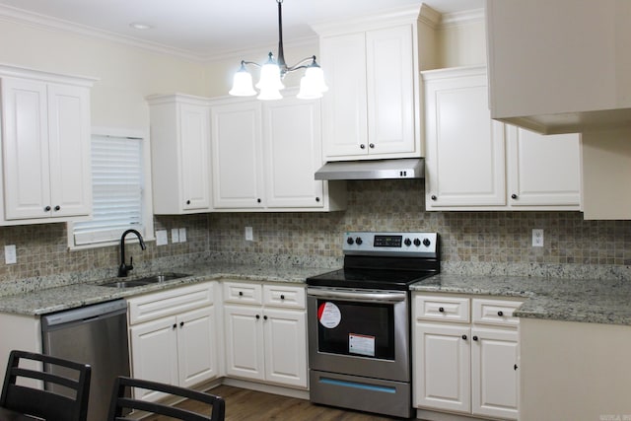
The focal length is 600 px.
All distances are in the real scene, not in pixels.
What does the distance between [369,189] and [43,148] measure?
2.18m

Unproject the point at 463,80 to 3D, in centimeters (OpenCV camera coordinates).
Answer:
(92, -81, 372)

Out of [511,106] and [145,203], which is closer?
[511,106]

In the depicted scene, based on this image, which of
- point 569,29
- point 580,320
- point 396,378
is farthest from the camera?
point 396,378

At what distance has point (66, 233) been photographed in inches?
156

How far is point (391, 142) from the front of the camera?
12.9ft

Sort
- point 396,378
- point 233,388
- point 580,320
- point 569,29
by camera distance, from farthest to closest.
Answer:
point 233,388 > point 396,378 > point 580,320 > point 569,29

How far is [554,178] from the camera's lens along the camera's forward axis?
3.49 m

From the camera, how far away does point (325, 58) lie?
4117 mm

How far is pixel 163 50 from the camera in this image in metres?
4.68

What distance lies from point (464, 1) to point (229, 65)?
2.05 m

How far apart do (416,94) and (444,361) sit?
5.46 feet

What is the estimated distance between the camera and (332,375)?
3.95 m

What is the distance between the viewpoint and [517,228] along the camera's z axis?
3881mm

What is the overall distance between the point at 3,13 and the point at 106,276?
1.81 meters

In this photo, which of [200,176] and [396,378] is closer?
[396,378]

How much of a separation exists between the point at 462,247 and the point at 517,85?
96.4 inches

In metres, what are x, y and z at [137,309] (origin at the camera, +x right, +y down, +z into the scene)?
(-1.11, 0.62, 3.76)

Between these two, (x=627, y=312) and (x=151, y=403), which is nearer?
(x=151, y=403)

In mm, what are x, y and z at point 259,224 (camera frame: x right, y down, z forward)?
(-456, 113, 4926)

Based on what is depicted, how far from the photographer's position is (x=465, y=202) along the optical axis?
148 inches

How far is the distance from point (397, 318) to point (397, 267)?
617 mm

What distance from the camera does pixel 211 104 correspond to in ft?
15.5
